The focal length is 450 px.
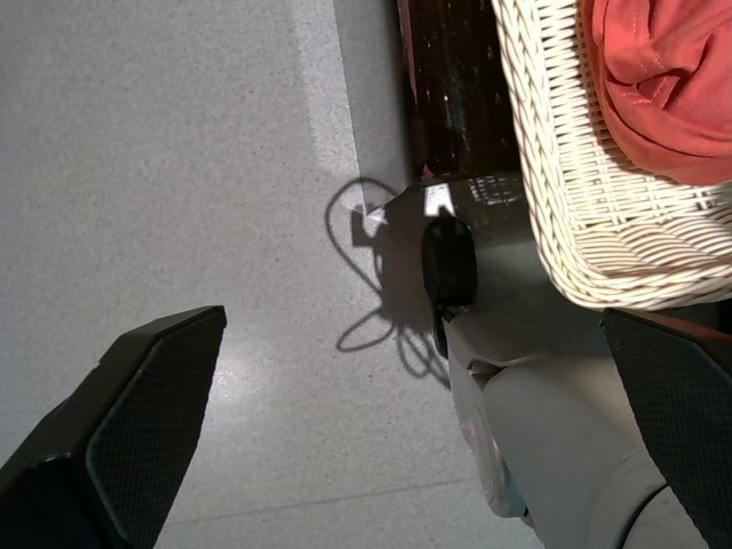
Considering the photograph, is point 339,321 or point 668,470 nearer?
point 668,470

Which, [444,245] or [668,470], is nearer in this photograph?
[668,470]

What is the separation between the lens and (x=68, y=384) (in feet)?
2.184

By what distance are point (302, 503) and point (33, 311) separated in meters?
0.491

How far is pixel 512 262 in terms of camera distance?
0.567m

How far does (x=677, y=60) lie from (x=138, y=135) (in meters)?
0.605

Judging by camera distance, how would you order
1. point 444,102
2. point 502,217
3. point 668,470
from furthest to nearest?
point 502,217
point 444,102
point 668,470

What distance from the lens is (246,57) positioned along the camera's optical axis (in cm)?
55.8

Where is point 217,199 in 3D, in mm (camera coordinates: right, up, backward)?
(-196, 109, -591)

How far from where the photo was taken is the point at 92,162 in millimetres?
608

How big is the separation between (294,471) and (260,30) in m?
0.597

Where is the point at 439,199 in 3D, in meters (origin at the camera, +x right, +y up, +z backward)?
(0.094, 0.103, -0.561)

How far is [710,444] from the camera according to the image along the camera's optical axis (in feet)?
0.240

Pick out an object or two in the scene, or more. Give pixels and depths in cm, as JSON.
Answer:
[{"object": "coral-red garment", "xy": [662, 80], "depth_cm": 19.6}]

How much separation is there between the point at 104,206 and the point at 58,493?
0.656 m

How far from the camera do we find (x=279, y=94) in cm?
56.0

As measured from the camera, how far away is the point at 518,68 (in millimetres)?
180

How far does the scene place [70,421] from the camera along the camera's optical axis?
2.59 inches
